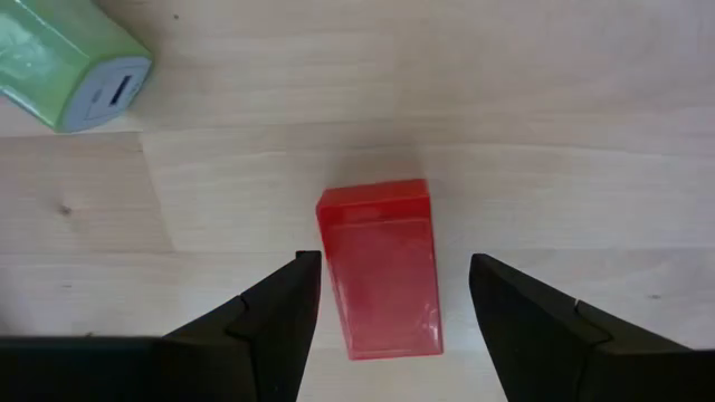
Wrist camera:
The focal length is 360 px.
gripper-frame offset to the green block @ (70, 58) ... left 82 millimetres / up 59 millimetres / back 1 millimetre
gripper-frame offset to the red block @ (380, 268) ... left 4 millimetres / down 3 millimetres / forward 5 millimetres
